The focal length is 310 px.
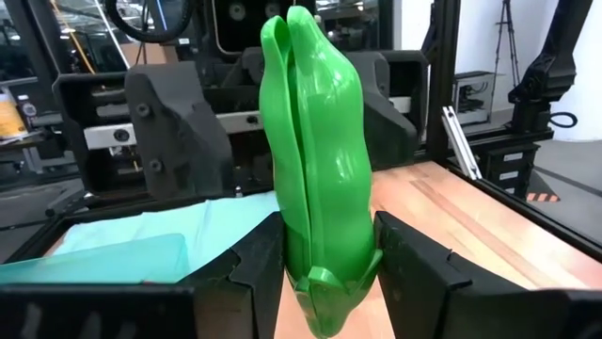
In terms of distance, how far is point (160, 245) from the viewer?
364 millimetres

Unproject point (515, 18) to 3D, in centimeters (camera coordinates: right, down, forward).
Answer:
(201.2, -146.0, 285.5)

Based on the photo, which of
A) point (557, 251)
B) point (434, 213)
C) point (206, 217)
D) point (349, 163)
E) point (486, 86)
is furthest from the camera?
point (486, 86)

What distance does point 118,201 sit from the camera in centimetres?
57.7

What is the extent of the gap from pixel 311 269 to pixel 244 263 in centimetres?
2.7

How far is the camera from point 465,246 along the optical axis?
0.385 metres

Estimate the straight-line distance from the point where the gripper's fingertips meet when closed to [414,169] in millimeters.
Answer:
535

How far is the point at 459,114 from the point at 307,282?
11.743 ft

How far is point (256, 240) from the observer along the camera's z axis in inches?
3.15

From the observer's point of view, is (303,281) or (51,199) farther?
(51,199)

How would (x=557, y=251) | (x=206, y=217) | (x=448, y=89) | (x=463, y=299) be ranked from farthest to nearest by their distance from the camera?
(x=448, y=89) > (x=206, y=217) > (x=557, y=251) > (x=463, y=299)

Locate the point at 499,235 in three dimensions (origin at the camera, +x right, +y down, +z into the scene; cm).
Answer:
(25.7, 8.3, 39.5)

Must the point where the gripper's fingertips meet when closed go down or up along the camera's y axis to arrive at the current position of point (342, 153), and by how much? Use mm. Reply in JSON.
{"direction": "up", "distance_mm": 24}

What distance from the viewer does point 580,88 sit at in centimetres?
232.0

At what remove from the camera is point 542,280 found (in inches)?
12.71

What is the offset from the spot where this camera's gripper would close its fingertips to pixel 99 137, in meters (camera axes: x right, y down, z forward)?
(-0.108, -0.036, 0.035)

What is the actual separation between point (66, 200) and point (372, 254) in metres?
3.288

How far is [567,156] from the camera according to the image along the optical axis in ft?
7.699

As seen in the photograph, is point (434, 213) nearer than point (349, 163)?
No

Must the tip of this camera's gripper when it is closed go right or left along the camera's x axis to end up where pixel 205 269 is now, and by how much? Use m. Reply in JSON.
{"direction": "left", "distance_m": 0.031}

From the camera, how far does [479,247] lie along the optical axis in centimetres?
38.1

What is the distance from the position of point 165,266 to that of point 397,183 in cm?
40.2

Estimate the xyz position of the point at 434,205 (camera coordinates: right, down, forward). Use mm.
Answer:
(205, 52, 477)

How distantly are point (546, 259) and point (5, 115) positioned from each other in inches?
87.37

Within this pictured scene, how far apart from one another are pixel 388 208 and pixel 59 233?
0.550 m

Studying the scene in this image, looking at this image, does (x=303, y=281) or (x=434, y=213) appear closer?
(x=303, y=281)

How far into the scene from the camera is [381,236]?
93 mm
